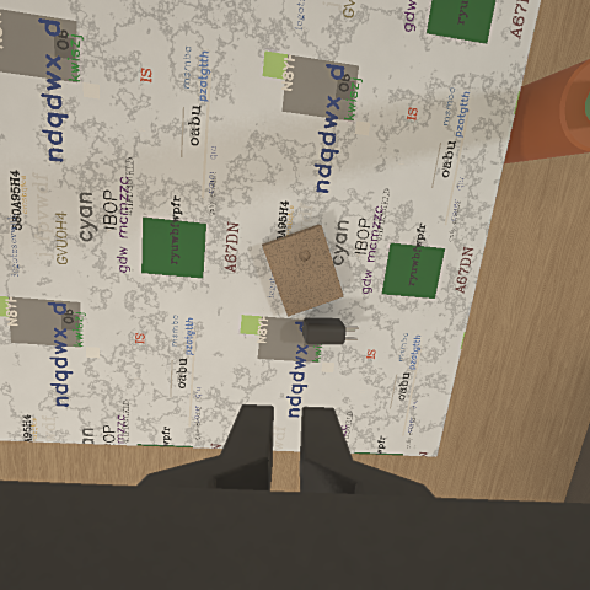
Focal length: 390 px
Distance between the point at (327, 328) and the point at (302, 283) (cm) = 5
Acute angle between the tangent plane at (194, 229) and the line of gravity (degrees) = 90
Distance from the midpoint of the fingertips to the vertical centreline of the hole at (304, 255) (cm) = 5
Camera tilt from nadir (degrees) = 15
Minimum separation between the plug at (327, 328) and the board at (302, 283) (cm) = 1
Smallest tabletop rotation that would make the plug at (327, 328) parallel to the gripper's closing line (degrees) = 1
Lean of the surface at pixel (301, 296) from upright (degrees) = 90
